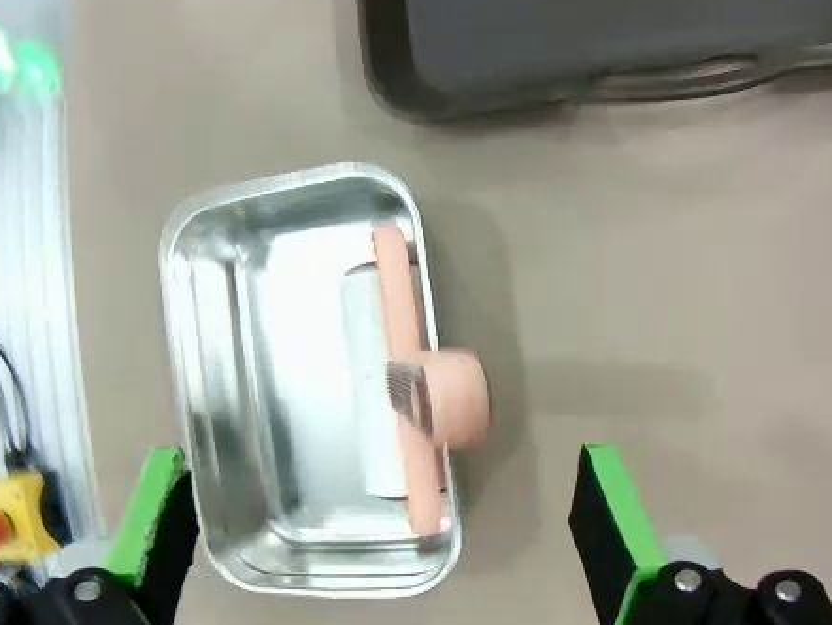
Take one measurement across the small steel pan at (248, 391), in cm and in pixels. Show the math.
True size ≈ 18.8 cm
Edge pixels: (282, 177), (334, 595)
Size in pixels = sqrt((334 - 282)^2 + (595 - 177)^2) = 421 px
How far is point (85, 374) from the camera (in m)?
0.40
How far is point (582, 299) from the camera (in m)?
0.31
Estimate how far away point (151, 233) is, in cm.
38.5
